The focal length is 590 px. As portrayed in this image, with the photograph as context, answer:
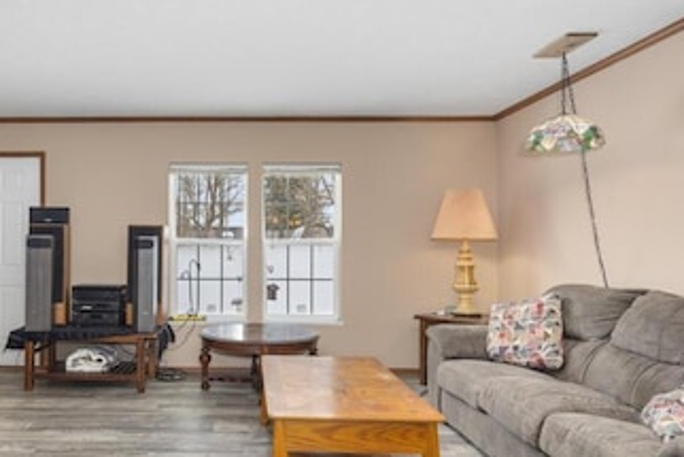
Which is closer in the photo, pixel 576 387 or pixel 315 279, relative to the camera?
pixel 576 387

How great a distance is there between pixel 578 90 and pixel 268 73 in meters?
2.18

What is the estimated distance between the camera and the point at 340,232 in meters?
5.46

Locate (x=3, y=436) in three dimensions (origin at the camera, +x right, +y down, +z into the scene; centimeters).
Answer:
(-202, 125, 320)

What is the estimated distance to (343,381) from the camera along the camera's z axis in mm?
3143

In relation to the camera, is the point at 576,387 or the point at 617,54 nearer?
the point at 576,387

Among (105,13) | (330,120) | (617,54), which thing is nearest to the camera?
(105,13)

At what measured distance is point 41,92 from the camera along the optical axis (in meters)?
4.19

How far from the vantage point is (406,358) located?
18.0 ft

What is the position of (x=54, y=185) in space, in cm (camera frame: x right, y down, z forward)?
(-261, -39, 499)

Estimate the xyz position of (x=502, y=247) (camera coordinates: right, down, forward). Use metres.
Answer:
(1.36, 0.17, 5.70)

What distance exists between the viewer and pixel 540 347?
12.5 feet

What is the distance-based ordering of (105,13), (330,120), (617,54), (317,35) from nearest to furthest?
(105,13) → (317,35) → (617,54) → (330,120)

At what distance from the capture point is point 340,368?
3.48m

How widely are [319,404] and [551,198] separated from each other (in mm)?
2974

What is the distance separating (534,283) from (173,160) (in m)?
3.19

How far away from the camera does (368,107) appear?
5.16 metres

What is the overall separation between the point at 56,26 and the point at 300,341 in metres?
2.65

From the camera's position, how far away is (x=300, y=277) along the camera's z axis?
5489mm

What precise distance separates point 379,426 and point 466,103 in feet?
11.1

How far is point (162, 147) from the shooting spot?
5.17 metres

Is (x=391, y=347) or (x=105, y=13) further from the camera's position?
(x=391, y=347)

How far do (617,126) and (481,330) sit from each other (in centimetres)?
154
